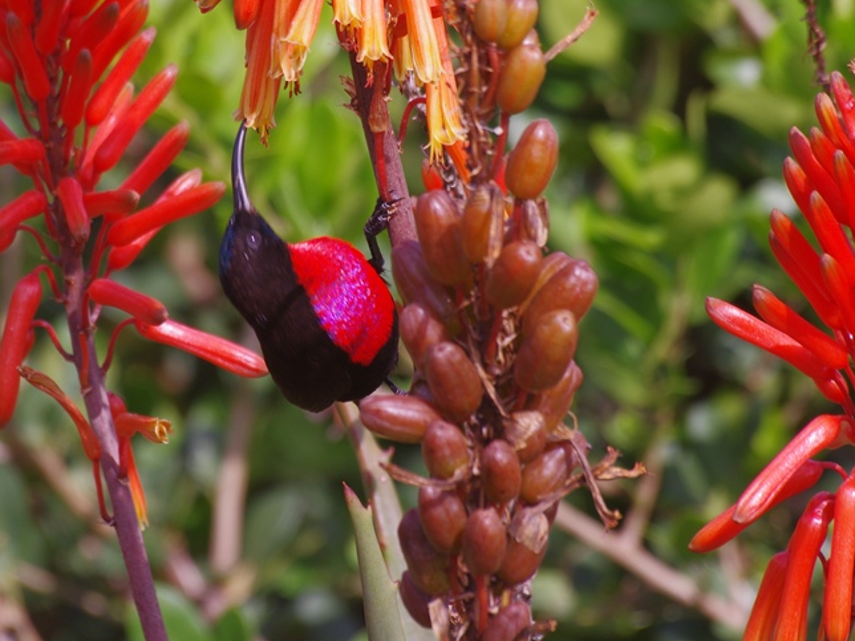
The cluster of seed pods at 487,408 sits 53.7 cm from the camera.
The brown seed pod at 442,238 sits 51.5 cm from the camera.
In this image, the depth of pixel 535,451 is roughly 53.1 cm.
